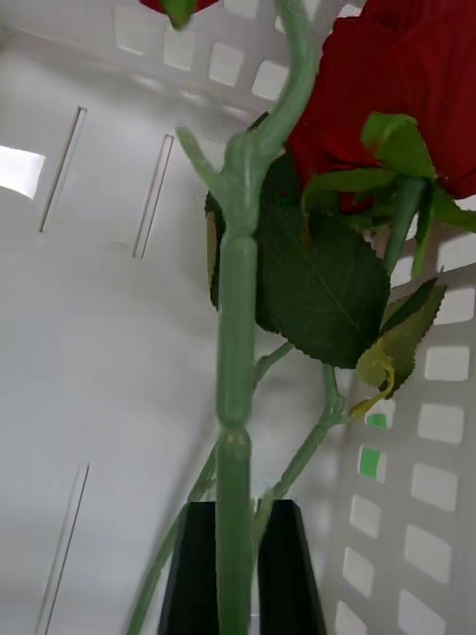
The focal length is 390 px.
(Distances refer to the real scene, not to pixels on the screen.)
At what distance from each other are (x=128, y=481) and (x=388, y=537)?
12.2cm

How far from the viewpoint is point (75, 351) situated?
191mm

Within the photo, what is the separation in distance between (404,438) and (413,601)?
63 millimetres

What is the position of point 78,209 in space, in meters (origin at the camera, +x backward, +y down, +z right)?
(-0.201, -0.056, -0.080)

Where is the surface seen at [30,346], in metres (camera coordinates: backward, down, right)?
(-0.189, 0.014, -0.099)

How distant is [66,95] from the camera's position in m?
0.210

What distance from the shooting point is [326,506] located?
0.202 metres

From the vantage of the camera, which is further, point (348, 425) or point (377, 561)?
point (348, 425)

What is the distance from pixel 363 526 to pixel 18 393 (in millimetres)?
177

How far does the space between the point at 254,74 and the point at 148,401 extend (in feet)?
0.593

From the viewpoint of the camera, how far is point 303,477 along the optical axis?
20.4 cm

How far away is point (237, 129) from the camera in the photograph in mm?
224

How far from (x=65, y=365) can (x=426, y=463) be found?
0.170 metres

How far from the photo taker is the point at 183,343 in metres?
0.202

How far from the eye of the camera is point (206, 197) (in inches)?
7.56

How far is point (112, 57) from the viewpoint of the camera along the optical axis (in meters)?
0.209

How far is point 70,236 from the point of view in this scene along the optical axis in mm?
198

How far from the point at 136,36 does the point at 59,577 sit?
26.5 centimetres

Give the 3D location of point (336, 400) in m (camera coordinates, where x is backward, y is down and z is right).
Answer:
(-0.211, 0.044, 0.056)

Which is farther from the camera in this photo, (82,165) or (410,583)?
(82,165)

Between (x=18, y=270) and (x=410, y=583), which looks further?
(x=18, y=270)
